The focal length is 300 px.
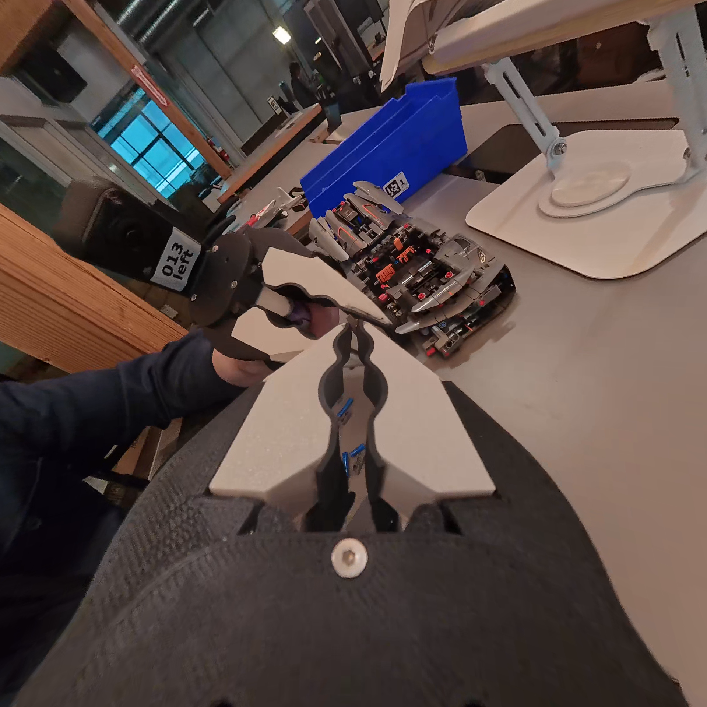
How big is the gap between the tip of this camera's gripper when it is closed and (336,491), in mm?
173

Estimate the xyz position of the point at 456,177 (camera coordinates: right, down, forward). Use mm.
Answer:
(165, -283, 477)

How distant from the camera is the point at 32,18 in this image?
118.33 inches

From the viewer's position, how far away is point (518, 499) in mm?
63

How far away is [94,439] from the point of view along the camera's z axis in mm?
393

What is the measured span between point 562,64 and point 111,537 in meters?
2.91

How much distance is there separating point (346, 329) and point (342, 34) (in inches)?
69.48

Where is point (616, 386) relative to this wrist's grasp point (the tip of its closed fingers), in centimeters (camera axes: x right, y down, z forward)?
(17.2, 3.7, 4.2)

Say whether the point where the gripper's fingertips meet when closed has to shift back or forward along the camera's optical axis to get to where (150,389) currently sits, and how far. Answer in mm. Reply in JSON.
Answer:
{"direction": "forward", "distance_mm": 258}

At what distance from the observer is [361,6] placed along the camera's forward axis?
11.828 feet

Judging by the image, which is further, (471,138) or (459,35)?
(471,138)

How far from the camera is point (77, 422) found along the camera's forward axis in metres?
0.37

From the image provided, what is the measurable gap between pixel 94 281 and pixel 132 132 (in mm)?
6080

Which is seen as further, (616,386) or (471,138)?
(471,138)

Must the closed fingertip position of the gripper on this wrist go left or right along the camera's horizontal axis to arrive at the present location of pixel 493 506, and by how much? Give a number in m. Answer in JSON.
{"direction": "right", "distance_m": 0.028}

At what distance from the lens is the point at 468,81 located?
7.087ft

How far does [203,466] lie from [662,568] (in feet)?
0.69

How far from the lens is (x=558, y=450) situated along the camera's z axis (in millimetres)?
193

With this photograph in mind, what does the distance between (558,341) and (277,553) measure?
0.26 meters

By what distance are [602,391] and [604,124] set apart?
356 mm

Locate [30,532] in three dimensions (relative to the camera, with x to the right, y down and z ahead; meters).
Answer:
(-0.327, 0.181, 0.300)

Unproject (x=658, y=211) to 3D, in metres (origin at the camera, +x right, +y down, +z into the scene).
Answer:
(0.252, -0.117, 0.244)

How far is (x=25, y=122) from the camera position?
326.4 cm

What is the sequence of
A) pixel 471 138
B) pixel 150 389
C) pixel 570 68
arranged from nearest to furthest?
pixel 150 389
pixel 471 138
pixel 570 68

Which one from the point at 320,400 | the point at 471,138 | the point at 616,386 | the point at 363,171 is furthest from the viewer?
the point at 471,138

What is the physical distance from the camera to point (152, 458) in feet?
6.87

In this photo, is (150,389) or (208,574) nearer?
(208,574)
